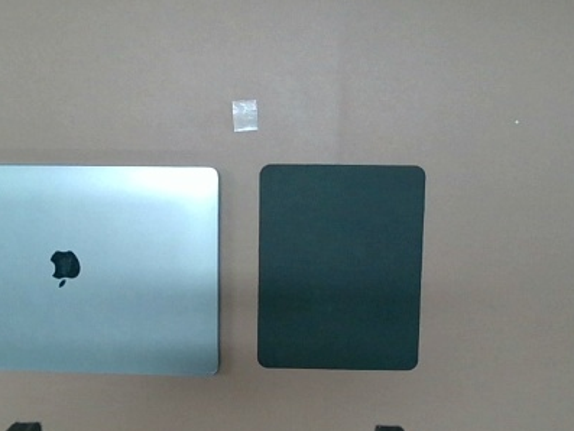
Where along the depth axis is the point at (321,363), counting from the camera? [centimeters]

About 57.6 centimeters from the camera.

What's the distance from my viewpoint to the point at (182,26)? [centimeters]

Looks like 54.6 centimeters.

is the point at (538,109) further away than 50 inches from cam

No

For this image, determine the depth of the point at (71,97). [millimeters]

The camera is 547 millimeters from the point at (71,97).

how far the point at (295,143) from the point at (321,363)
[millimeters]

roughly 225 millimeters

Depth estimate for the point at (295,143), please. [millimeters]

Looks like 559 millimeters.

